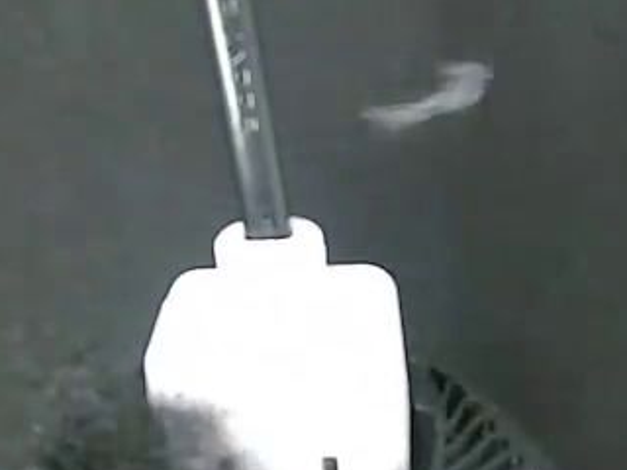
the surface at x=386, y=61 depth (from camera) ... 165 mm.
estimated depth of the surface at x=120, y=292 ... 161 mm.
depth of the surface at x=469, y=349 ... 167 mm.
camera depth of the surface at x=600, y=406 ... 170 mm.
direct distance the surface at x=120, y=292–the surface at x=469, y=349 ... 65 mm.
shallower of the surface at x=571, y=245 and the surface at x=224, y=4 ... The surface at x=224, y=4.
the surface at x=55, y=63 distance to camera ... 160 mm.
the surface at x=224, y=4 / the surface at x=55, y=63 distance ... 62 mm.
